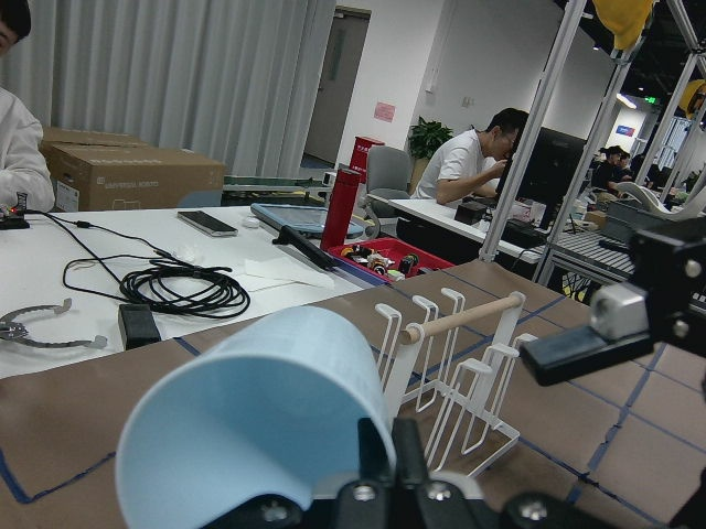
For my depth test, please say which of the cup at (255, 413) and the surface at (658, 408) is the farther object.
The surface at (658, 408).
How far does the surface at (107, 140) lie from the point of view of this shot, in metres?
Approx. 3.085m.
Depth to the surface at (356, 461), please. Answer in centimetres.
Approx. 18.8cm.
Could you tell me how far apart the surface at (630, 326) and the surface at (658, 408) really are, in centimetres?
Approx. 64.8cm.
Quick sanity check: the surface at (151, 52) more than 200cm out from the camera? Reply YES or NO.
YES.
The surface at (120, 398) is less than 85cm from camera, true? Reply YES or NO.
YES.
